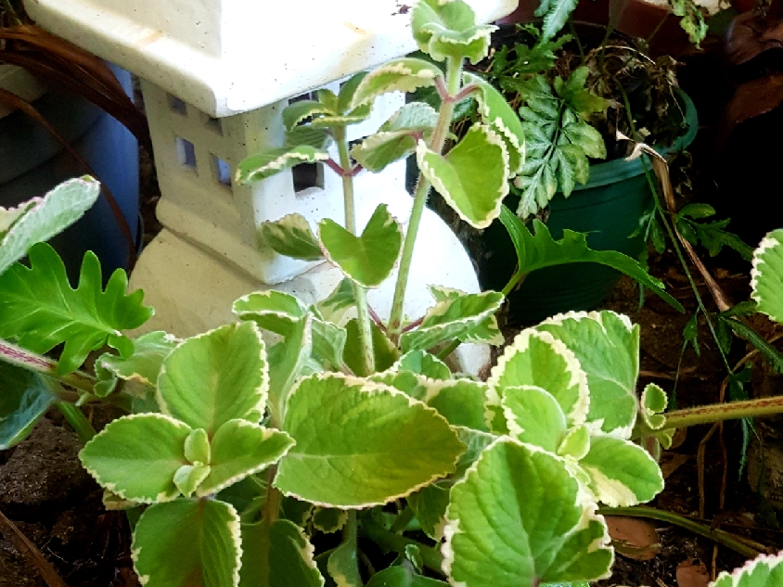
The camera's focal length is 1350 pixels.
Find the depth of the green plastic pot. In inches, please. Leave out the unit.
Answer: 29.5
